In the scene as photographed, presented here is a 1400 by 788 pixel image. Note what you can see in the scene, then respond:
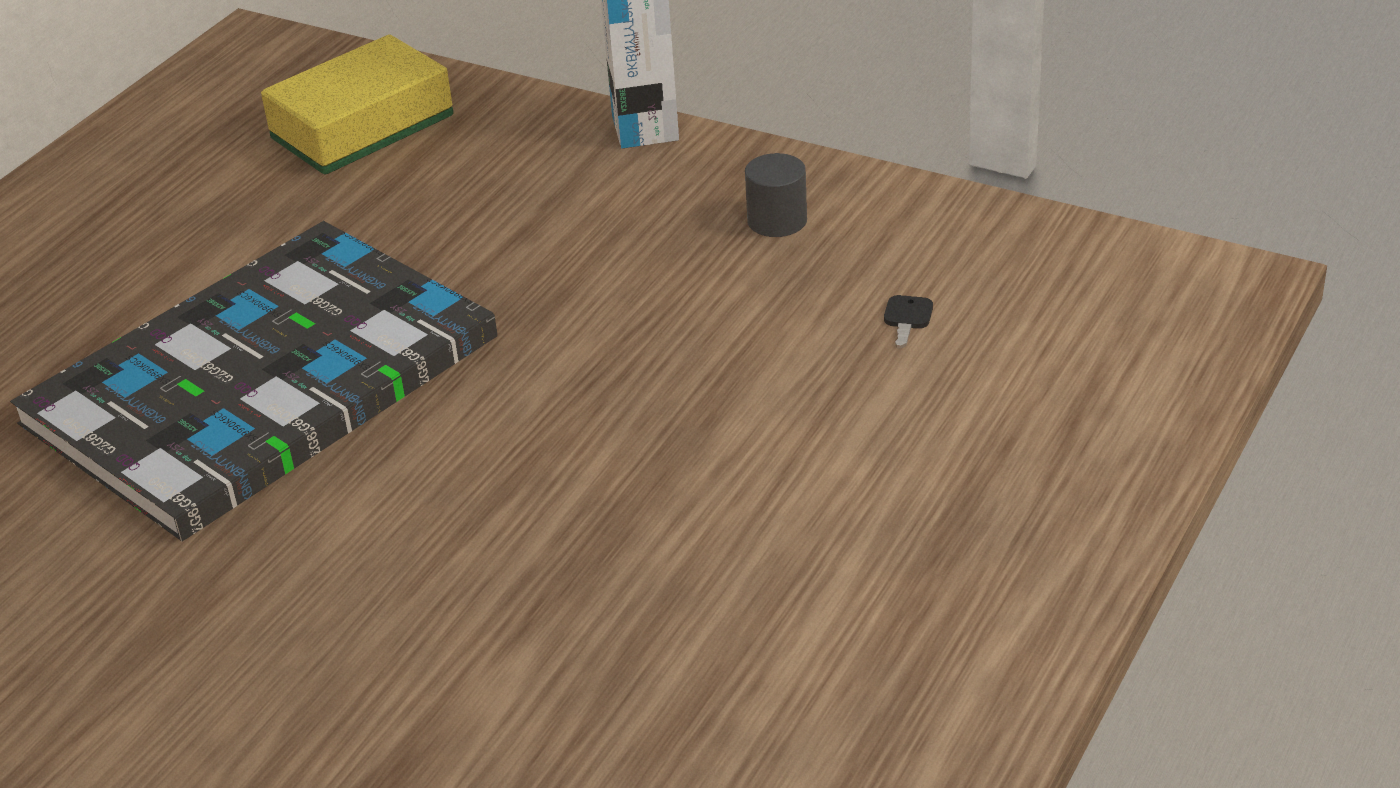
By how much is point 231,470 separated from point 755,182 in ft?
1.25

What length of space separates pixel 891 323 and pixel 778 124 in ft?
5.68

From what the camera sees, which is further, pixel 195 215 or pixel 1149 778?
pixel 1149 778

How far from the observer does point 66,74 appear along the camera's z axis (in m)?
3.22

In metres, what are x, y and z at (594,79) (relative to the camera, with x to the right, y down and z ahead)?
(-0.154, -0.460, 3.114)

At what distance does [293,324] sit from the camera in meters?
1.30

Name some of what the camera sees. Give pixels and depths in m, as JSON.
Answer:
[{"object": "cylinder", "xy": [776, 194], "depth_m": 1.349}, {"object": "book", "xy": [252, 376], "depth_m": 1.258}]

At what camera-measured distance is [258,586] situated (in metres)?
1.14

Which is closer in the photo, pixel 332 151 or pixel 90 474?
pixel 90 474

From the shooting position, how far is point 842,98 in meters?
3.03

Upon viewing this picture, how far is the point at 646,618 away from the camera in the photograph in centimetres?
110.6

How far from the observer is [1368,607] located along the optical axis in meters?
2.19

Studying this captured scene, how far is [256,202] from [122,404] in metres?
0.24

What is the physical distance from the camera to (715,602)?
111.2cm

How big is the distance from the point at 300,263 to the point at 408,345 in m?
0.12

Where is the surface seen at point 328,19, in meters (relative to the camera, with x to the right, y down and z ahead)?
(-0.576, -0.581, 3.305)

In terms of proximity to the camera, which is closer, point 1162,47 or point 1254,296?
point 1254,296

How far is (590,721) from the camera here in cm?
105.2
